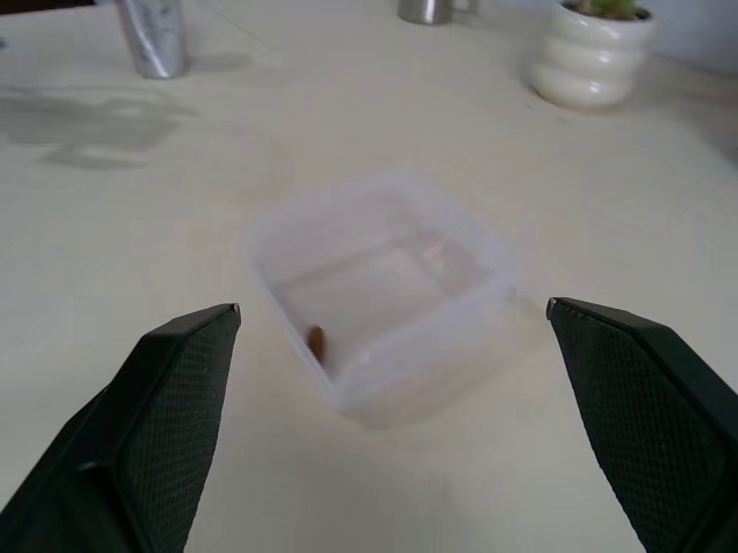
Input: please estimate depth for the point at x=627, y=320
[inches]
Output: It's about 3.1 inches away.
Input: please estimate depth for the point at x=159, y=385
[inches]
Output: It's about 2.5 inches away.
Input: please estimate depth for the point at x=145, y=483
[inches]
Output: It's about 2.3 inches away.
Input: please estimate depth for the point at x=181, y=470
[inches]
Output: It's about 2.7 inches away.
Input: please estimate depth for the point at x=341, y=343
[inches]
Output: It's about 8.5 inches away.
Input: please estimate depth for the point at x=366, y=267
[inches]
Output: It's about 10.2 inches away.
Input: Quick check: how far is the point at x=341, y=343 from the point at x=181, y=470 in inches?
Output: They're about 5.9 inches apart.
